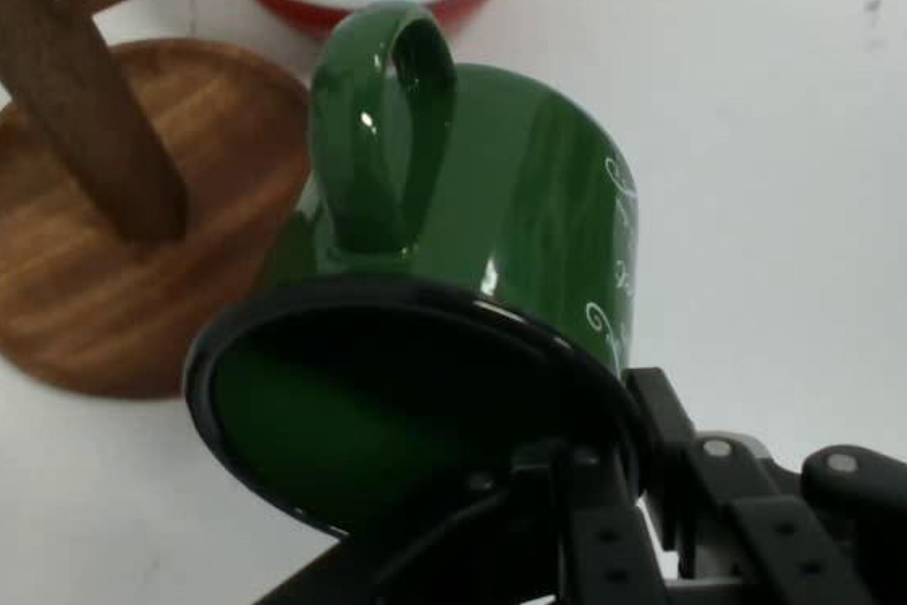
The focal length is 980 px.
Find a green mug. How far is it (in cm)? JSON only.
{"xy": [304, 397], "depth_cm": 21.1}
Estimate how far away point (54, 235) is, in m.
0.359
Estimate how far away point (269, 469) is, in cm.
20.4
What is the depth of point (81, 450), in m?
0.345
